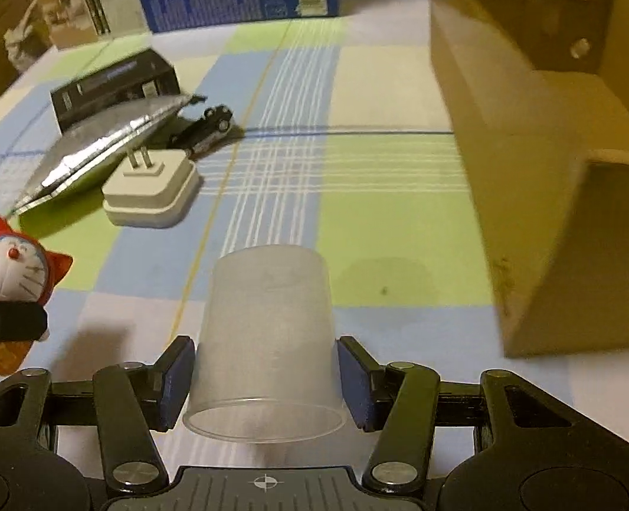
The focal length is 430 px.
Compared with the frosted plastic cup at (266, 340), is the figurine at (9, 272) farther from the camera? yes
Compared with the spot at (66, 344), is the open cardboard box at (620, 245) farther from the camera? no
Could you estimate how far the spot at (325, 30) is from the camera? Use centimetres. around 50.9 cm
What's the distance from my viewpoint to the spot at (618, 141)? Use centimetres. around 33.1 cm
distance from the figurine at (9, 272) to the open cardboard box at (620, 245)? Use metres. around 0.269 m
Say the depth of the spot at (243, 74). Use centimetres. around 44.9 cm
